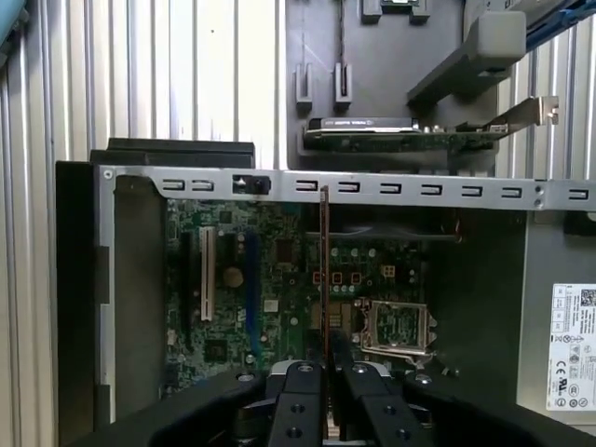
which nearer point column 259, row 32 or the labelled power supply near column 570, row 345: labelled power supply near column 570, row 345
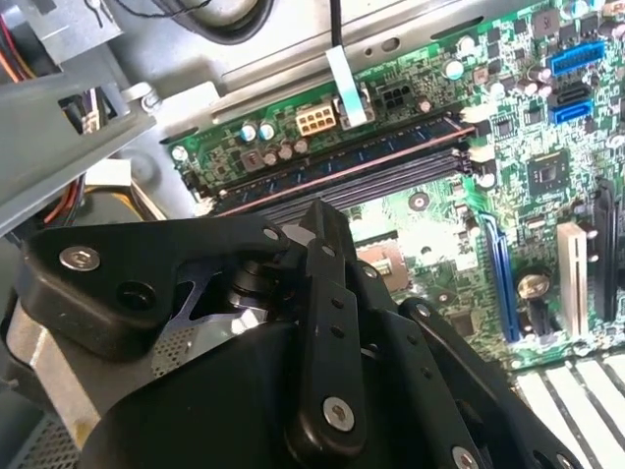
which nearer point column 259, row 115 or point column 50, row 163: point column 50, row 163
